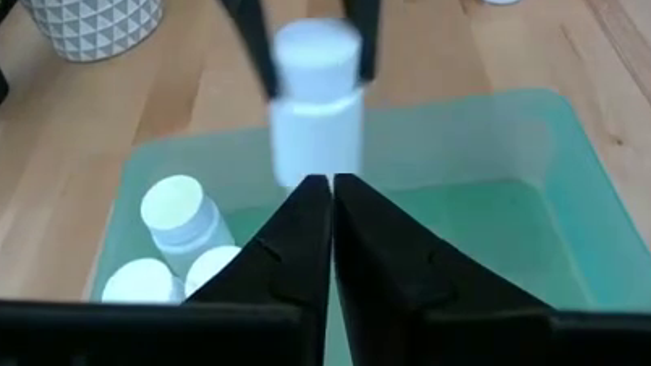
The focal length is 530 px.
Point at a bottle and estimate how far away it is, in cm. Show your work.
Position in the image: (180, 212)
Opposite edges: (154, 240), (212, 202)
Size in the image = sqrt((212 - 154)**2 + (240 - 202)**2) = 69 px
Actual size ~ 3.7 cm
Distance = focal length * actual size / size in the image = 530 * 3.7 / 69 = 28.4 cm
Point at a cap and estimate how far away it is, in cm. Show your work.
Position in the image: (316, 55)
Opposite edges: (274, 59), (358, 59)
Size in the image = 358 - 274 = 84 px
Actual size ~ 3.4 cm
Distance = focal length * actual size / size in the image = 530 * 3.4 / 84 = 21.5 cm
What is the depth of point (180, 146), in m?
0.324
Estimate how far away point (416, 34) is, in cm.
46.2
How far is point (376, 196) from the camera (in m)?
0.090
